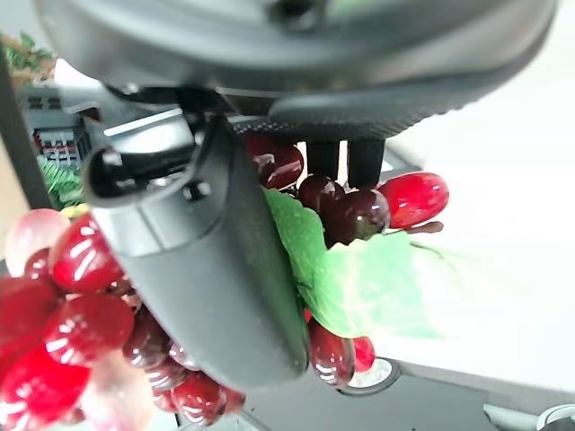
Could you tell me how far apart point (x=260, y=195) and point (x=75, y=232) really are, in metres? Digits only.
0.057

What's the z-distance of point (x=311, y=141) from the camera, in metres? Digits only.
0.109

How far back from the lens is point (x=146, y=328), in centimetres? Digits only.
9.3

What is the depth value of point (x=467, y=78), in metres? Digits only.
0.049

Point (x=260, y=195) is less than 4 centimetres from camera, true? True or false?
false

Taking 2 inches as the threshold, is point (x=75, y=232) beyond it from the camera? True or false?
true

